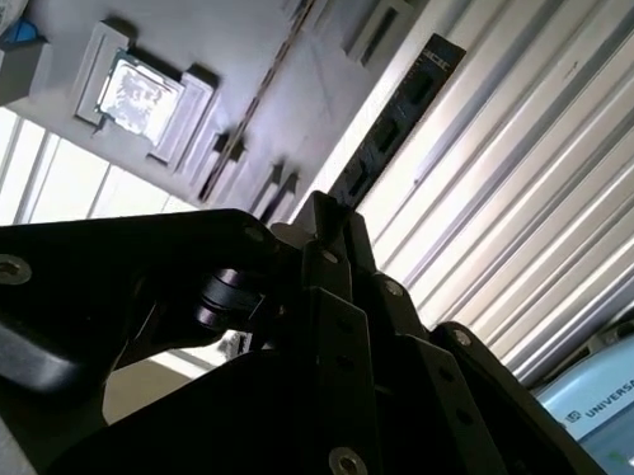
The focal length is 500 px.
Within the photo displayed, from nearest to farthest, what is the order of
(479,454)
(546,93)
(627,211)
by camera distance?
1. (479,454)
2. (546,93)
3. (627,211)

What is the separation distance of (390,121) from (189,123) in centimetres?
15.8

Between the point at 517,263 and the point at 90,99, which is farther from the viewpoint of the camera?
the point at 517,263

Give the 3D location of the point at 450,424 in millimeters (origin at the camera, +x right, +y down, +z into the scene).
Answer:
(20, 29, 76)

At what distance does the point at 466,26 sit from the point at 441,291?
16.6 cm

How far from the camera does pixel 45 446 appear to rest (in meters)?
0.063

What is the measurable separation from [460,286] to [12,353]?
305mm

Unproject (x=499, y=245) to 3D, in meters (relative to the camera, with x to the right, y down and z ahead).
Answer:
(0.117, 0.005, 0.322)

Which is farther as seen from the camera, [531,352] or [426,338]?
[531,352]

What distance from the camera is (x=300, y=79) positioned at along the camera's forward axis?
0.879ft

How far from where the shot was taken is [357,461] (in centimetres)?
6.4

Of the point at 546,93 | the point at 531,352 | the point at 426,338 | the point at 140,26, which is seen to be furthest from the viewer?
the point at 531,352

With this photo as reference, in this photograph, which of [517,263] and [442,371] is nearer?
[442,371]

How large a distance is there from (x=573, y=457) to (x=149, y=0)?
26.0 centimetres

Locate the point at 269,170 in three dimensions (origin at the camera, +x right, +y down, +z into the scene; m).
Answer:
(-0.027, -0.038, 0.292)

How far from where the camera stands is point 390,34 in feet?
0.785

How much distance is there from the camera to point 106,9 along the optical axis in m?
0.252

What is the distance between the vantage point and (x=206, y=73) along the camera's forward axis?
0.872 feet

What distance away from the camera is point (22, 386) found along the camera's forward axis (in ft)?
0.221

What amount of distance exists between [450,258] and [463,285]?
2.3 cm

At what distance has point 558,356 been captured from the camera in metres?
0.364

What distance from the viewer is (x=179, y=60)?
0.864 ft

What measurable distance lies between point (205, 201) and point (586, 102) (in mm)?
218
